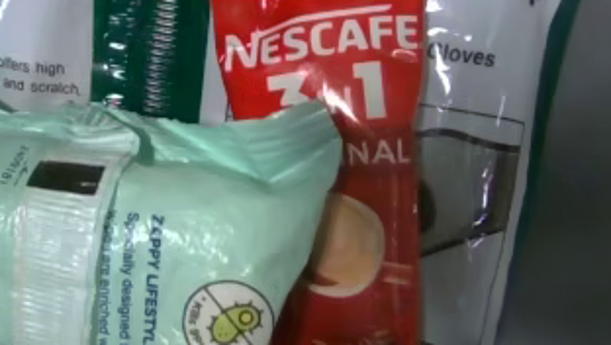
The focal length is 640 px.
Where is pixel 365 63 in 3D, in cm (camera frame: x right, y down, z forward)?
(0.8, -1.6, 9.4)

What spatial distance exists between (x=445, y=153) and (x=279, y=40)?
0.102 ft

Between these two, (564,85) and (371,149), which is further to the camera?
(564,85)

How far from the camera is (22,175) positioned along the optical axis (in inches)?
3.36

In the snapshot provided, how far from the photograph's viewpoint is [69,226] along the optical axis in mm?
83

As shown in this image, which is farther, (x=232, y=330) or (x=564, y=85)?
(x=564, y=85)

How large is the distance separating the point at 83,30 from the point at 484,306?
0.263 feet

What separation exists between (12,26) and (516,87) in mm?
82

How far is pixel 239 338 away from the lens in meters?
0.08

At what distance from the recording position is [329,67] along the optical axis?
0.09 metres

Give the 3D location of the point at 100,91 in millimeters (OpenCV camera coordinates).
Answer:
(-34, -14, 103)

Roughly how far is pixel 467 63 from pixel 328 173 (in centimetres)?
2.9

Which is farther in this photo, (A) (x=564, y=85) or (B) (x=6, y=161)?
(A) (x=564, y=85)

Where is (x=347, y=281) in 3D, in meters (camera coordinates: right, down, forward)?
(0.006, 0.016, 0.097)

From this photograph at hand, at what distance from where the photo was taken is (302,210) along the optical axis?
8.8 centimetres

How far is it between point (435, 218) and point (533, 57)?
3.0 centimetres

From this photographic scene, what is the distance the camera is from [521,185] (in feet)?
0.36

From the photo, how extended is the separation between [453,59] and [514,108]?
13 mm

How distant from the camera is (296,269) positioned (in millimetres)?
88

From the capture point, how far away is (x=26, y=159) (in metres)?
0.09

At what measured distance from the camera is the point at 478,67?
0.335 feet
